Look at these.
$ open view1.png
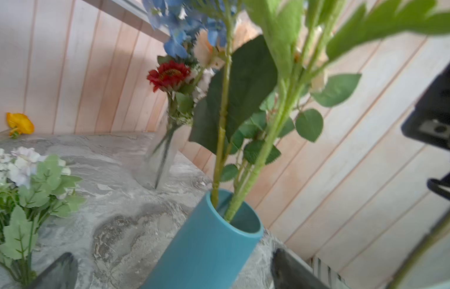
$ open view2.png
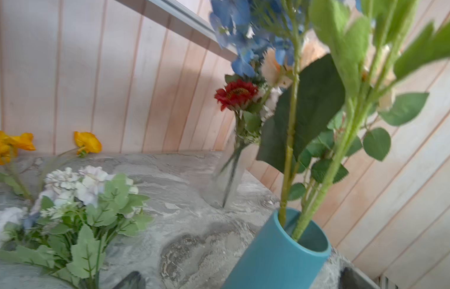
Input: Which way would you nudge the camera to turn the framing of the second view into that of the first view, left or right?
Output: right
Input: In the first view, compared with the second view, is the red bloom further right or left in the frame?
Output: left
